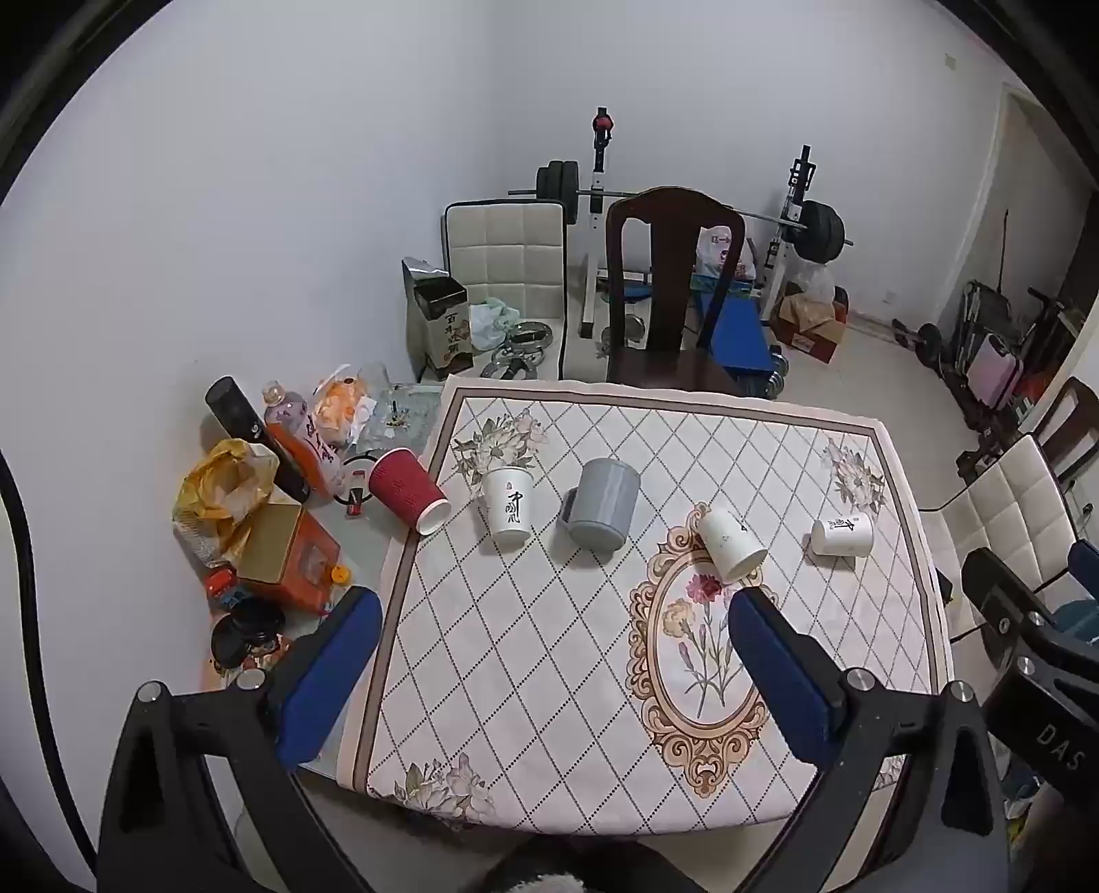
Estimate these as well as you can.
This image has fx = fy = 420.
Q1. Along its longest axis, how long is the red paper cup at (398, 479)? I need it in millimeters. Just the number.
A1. 130

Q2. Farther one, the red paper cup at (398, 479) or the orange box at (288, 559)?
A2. red paper cup

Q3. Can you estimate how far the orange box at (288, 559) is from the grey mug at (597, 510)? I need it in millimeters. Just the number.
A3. 396

